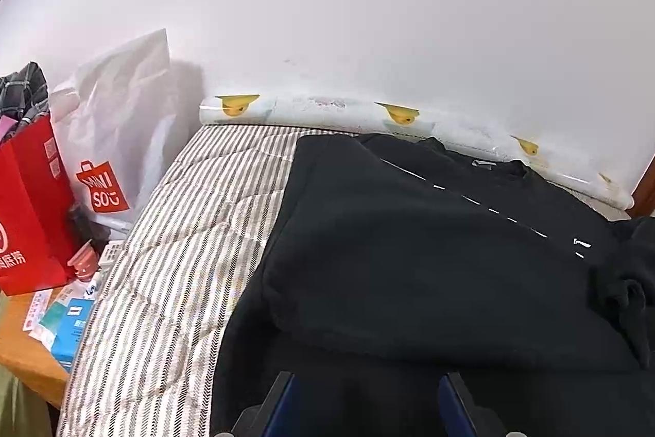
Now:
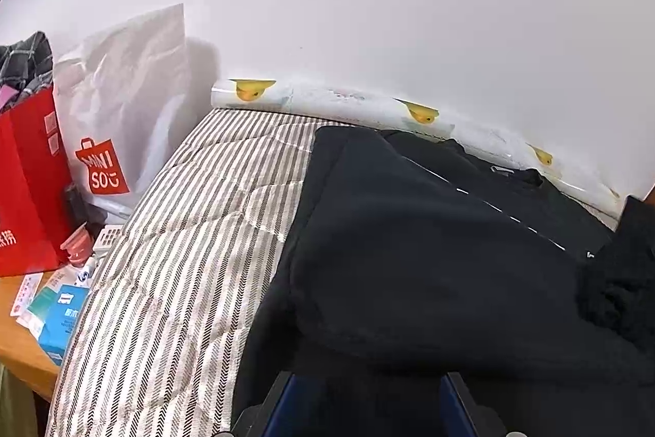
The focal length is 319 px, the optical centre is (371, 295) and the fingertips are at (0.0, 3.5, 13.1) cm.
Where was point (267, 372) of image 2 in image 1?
[248, 364]
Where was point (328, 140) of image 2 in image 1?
[308, 148]
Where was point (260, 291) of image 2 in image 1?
[243, 293]
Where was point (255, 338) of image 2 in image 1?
[236, 334]
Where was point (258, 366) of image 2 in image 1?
[237, 358]
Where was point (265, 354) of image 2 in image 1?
[241, 345]
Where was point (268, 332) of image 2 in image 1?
[244, 328]
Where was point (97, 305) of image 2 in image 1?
[102, 312]
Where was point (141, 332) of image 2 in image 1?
[140, 333]
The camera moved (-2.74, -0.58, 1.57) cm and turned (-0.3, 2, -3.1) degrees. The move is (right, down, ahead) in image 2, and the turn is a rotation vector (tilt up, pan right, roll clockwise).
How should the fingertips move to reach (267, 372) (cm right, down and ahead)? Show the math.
Match in image 1: (248, 364)
Lens distortion: too large to triangulate
Estimated depth ~ 14.4 cm
Right of the camera ~ -5.0 cm
Down from the camera ~ 3.7 cm
From the fingertips = (right, down, depth) - fingertips = (-5.0, 3.7, 14.4) - (0.0, 3.5, 13.1) = (-5.0, 0.2, 1.3) cm
Would closing now pinch that exact spot? maybe
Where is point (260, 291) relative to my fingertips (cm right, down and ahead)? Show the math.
Match in image 1: (243, 293)
Lens distortion: too large to triangulate
Estimated depth ~ 20.2 cm
Right of the camera ~ -7.3 cm
Down from the camera ~ -0.2 cm
From the fingertips = (right, down, depth) - fingertips = (-7.3, -0.2, 20.2) - (0.0, 3.5, 13.1) = (-7.3, -3.7, 7.1) cm
Would closing now pinch that exact spot? no
